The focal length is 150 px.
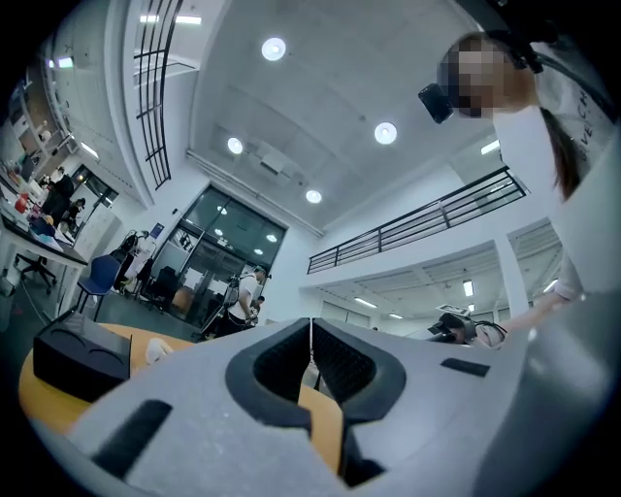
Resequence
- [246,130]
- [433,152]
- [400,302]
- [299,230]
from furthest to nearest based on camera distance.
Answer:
[299,230] > [400,302] > [246,130] > [433,152]

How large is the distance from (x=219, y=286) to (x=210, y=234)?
1.77 m

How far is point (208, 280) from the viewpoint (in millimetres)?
4006

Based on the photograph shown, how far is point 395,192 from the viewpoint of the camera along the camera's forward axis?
392.4 centimetres

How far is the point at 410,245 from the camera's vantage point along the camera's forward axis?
278.4cm

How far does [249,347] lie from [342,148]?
447.3cm

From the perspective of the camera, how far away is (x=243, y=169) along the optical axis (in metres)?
4.55

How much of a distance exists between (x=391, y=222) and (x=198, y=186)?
6213 mm

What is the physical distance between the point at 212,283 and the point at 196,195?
3005 millimetres

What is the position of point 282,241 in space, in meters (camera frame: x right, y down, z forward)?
(-1.077, -0.243, 5.451)

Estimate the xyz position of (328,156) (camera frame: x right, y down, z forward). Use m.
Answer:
(0.483, -2.588, 3.764)

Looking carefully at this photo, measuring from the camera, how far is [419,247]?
2.61 metres

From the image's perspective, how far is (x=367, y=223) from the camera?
14.029 feet

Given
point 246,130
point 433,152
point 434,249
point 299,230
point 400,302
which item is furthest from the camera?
point 299,230

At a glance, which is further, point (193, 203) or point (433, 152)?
point (193, 203)

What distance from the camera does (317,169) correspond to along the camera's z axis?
414.0cm

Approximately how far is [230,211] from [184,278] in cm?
276.8

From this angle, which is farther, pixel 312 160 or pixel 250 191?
pixel 250 191

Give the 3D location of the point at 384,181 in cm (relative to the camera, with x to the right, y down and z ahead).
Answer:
(218.7, -199.3, 389.4)

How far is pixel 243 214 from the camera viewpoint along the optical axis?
5144 millimetres

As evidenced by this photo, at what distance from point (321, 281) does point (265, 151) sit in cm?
446.2

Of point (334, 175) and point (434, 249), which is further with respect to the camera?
point (334, 175)

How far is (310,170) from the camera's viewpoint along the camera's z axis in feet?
13.80
